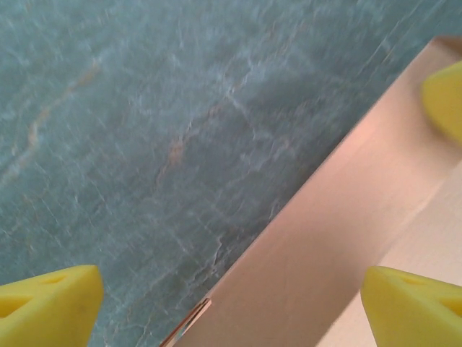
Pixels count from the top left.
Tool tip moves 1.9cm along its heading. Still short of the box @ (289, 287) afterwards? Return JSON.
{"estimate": false}
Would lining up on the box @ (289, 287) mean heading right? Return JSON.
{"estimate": true}
